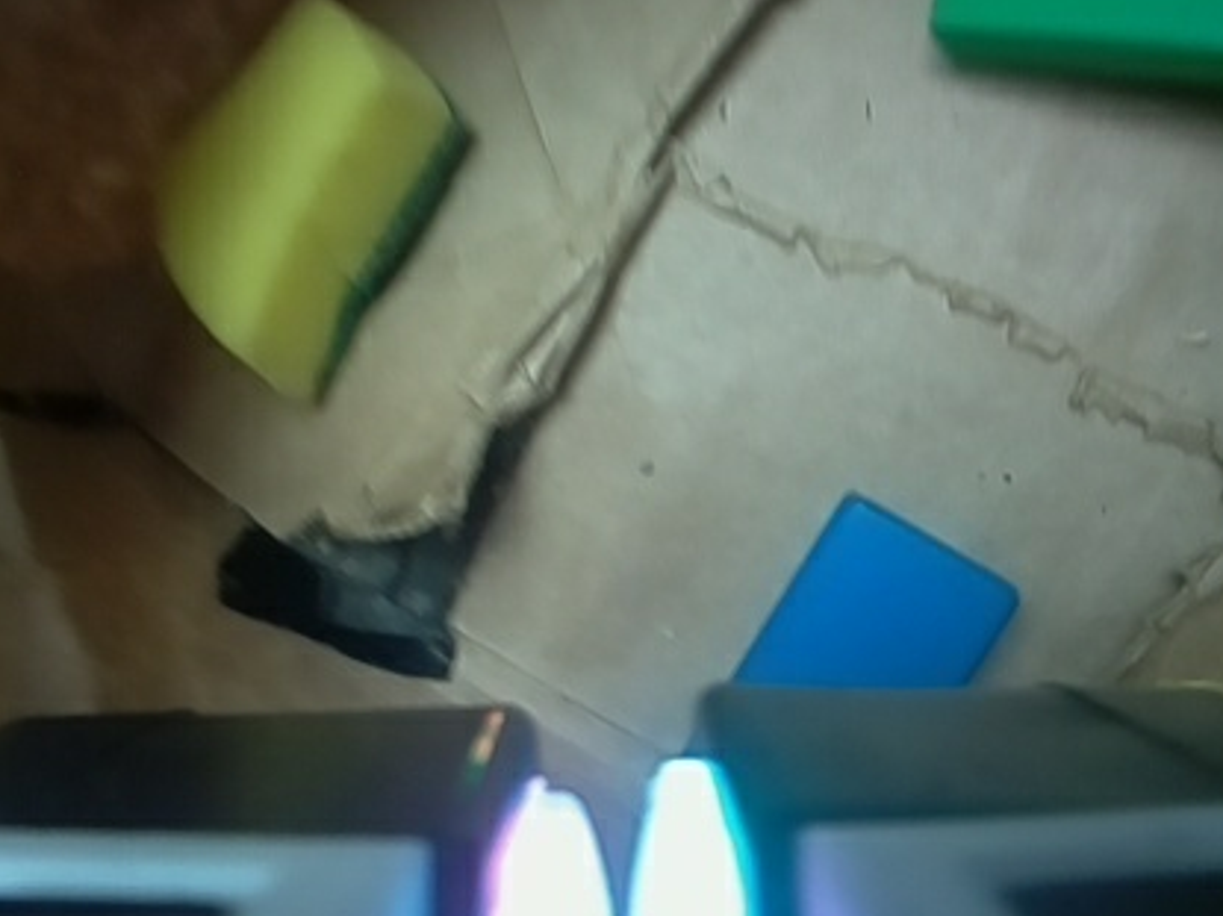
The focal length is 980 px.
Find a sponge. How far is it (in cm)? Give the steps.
Position in the image: (302, 189)
Endpoints: (214, 334), (390, 41)
Span in the image = √((390 − 214)² + (334 − 41)²) = 342 px
Actual span ≈ 5.8 cm
Depth = focal length × actual span / span in the image = 980 × 5.8 / 342 = 16.6 cm
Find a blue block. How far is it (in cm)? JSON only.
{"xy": [885, 608], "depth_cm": 14.7}
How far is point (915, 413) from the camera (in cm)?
15.8
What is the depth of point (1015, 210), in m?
0.152
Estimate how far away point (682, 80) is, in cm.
16.6
